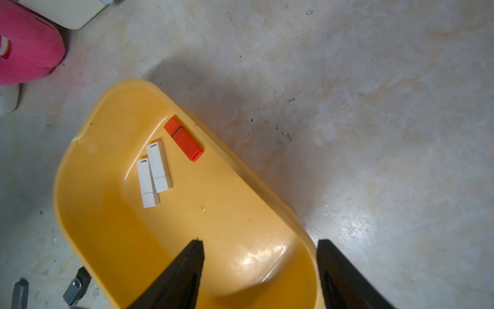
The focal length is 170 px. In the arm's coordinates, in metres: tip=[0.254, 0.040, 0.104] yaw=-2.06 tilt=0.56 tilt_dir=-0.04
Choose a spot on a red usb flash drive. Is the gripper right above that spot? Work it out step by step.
Red usb flash drive: at (183, 139)
Spot straight below the gripper: (276, 204)
Offset right in the picture: about -0.105 m
Offset up in the picture: about 0.065 m
Picture right, in the arm's axes = (cos(yaw), sin(yaw)) = (cos(-2.06), sin(-2.06)) = (-0.470, -0.883)
Picture up, in the arm's axes = (-sin(yaw), cos(yaw)) = (0.883, -0.470)
Move = offset right * picture right + offset up * picture up = -0.105 * (-0.470, -0.883) + 0.065 * (0.883, -0.470) = (0.107, 0.062) m
Target = tip + move = (0.254, 0.040) + (0.107, 0.062) = (0.361, 0.102) m
Length of the move = sqrt(0.107^2 + 0.062^2) = 0.124 m
Lined up (within 0.02 m)? 0.124 >= 0.02, so no
